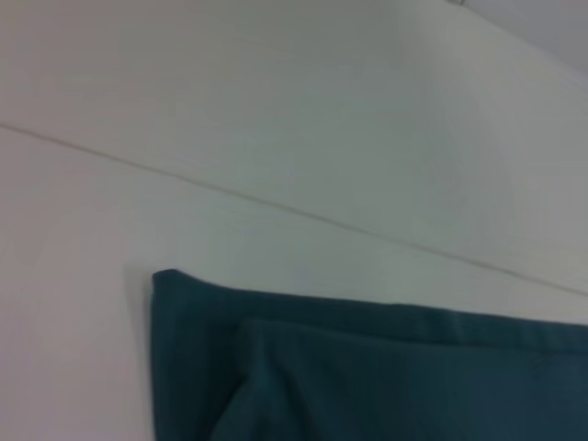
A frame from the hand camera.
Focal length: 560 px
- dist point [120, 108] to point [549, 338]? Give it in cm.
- 33.8cm
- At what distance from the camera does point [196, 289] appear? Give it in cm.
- 27.9cm
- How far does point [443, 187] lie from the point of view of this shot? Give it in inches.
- 19.4in
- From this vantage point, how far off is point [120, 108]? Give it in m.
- 0.351m
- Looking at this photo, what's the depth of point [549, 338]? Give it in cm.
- 41.1cm
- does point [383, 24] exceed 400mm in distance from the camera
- yes
